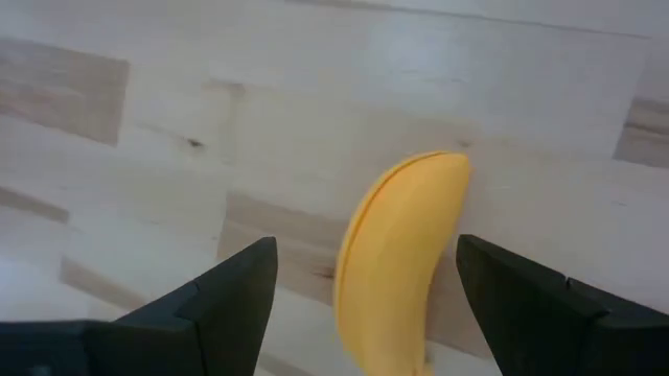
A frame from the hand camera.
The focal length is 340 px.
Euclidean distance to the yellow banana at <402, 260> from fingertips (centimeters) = 1.8
